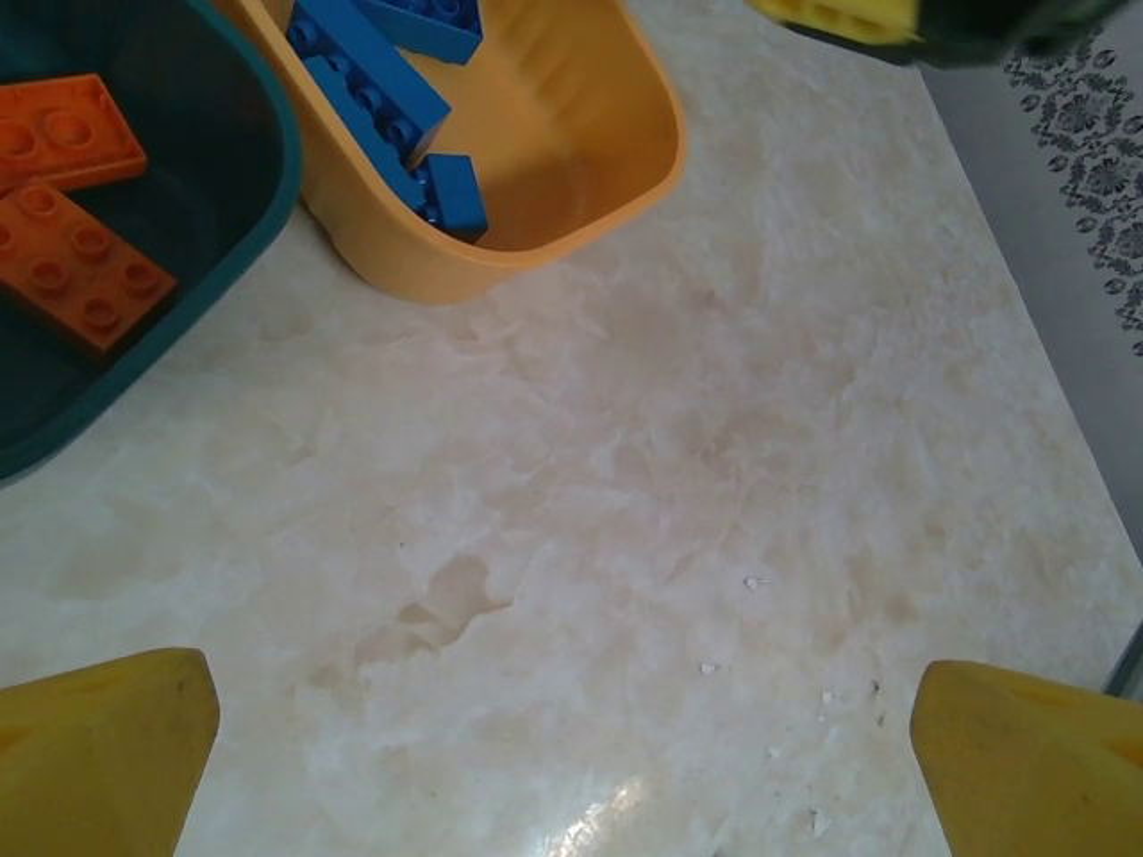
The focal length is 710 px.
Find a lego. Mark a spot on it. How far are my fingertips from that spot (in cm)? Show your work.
Where the fingertips would meet: pixel (565, 690), depth ≈ 9.4 cm
Lego: pixel (65, 134), depth ≈ 21.6 cm
Ahead = object depth - fingertip depth = 21.6 - 9.4 = 12.2 cm
Right of the fingertips ≈ -15.4 cm
Down from the fingertips ≈ -12.7 cm
Distance = sqrt(ahead^2 + right^2 + down^2) = sqrt(12.2^2 + (-15.4)^2 + (-12.7)^2) = 23.4 cm
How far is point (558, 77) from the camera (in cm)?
32.7
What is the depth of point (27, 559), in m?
0.199
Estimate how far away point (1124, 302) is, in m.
0.591
